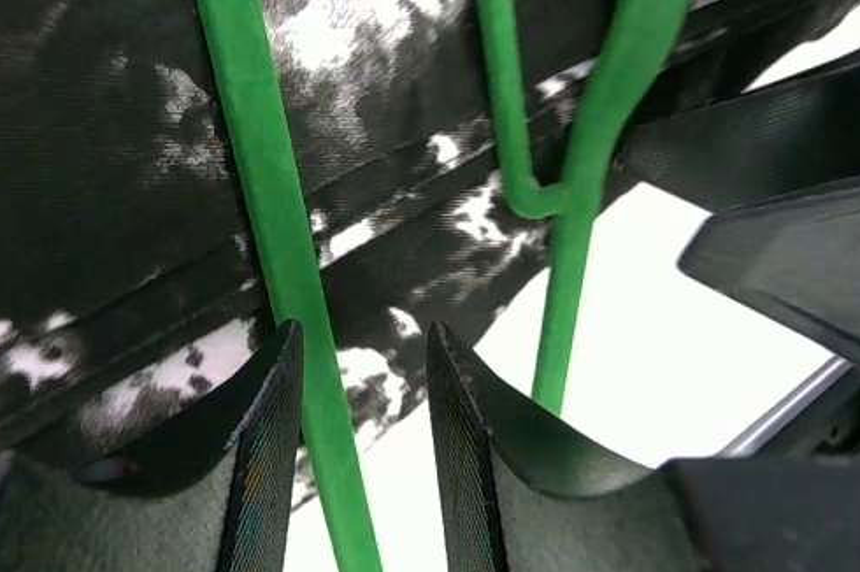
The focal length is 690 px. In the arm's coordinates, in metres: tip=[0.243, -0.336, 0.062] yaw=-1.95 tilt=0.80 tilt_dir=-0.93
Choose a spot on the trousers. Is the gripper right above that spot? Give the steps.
Trousers: at (7, 58)
Where the gripper would land: (323, 314)
Gap right in the picture: about -0.062 m
Gap up in the picture: about 0.058 m
Picture right, in the arm's axes = (cos(yaw), sin(yaw)) = (cos(-1.95), sin(-1.95)) = (-0.370, -0.929)
Picture up, in the arm's axes = (-sin(yaw), cos(yaw)) = (0.929, -0.370)
Move = gap right * picture right + gap up * picture up = -0.062 * (-0.370, -0.929) + 0.058 * (0.929, -0.370) = (0.077, 0.036) m
Target = tip + move = (0.243, -0.336) + (0.077, 0.036) = (0.320, -0.300) m
Distance to move = sqrt(0.077^2 + 0.036^2) = 0.085 m
Lined up (within 0.02 m)? 0.085 >= 0.02, so no
